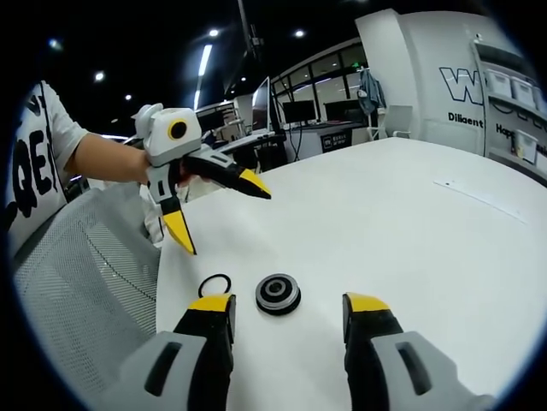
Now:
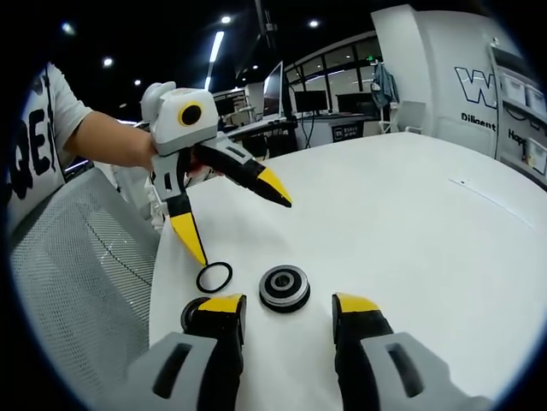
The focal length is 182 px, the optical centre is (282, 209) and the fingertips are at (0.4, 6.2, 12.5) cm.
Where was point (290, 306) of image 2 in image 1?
[283, 309]
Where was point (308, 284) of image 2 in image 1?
[299, 290]
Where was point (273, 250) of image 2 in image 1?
[264, 258]
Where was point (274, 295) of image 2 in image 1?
[269, 300]
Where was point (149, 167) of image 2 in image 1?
[144, 179]
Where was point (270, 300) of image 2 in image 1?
[265, 305]
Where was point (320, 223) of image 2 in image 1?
[309, 232]
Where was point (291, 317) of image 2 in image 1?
[285, 319]
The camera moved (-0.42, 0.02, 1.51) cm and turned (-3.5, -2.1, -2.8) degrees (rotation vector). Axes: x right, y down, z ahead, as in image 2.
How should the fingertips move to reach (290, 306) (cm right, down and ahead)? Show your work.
Same point in image 1: (283, 309)
Lens distortion: too large to triangulate
Estimated depth ≈ 13.1 cm
Right of the camera ≈ 0.7 cm
Down from the camera ≈ 7.8 cm
From the fingertips = (right, down, depth) - fingertips = (0.7, 7.8, 13.1) - (0.4, 6.2, 12.5) = (0.3, 1.6, 0.6) cm
Between the fingers? maybe
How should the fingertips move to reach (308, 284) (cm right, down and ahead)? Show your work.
Same point in image 1: (299, 290)
Lens distortion: small
With the camera's turn undone = (299, 290) rotated by (3.5, 2.1, 2.8) degrees = (302, 278)
Parallax in x = 302 - 308 = -6 px, too small to triangulate
Estimated depth ≈ 15.1 cm
Right of the camera ≈ 2.4 cm
Down from the camera ≈ 6.7 cm
From the fingertips = (right, down, depth) - fingertips = (2.4, 6.7, 15.1) - (0.4, 6.2, 12.5) = (2.0, 0.5, 2.6) cm
Between the fingers? no
